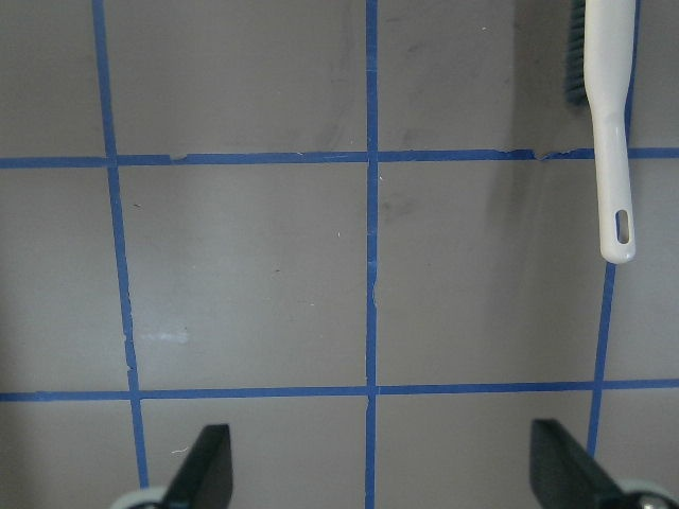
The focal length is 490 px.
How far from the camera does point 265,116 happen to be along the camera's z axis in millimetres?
453

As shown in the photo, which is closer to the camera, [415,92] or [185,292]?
[415,92]

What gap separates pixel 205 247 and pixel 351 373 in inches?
7.69

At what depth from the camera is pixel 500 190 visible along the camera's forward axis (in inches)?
18.52

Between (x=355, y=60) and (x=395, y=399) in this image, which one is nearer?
(x=355, y=60)

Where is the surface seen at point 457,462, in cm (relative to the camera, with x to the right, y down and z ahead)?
(12.6, 22.4, 53.2)

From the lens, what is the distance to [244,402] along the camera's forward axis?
0.514 m

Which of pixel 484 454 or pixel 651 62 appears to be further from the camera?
pixel 484 454

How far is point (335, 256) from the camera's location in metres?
0.482

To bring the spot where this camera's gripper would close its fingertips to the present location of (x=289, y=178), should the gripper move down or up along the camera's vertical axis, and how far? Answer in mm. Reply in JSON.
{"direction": "up", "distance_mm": 131}

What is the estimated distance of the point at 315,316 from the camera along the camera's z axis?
49.5cm

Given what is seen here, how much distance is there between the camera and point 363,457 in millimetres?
529

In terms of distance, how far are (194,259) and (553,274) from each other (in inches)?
13.93

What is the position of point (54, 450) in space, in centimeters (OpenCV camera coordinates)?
(-30.6, 20.7, 52.3)

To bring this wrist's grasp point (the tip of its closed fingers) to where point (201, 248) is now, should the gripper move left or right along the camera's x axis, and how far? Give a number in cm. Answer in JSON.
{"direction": "left", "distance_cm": 14.8}

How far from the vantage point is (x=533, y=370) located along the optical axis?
20.11 inches

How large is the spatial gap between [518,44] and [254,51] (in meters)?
0.237

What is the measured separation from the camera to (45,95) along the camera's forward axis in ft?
1.461

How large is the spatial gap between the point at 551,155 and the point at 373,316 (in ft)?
0.752

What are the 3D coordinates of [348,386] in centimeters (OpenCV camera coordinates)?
(0.8, 13.5, 51.2)

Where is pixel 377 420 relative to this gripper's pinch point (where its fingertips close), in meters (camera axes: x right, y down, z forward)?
(0.026, 0.116, 0.360)

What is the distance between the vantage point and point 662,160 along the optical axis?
1.531 feet

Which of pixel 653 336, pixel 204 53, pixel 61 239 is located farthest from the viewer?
pixel 653 336

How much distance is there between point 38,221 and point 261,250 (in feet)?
0.702

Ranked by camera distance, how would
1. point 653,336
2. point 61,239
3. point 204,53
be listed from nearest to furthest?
point 204,53 < point 61,239 < point 653,336

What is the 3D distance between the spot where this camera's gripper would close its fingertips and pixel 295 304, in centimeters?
33.6

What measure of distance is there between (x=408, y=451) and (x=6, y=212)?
18.47 inches
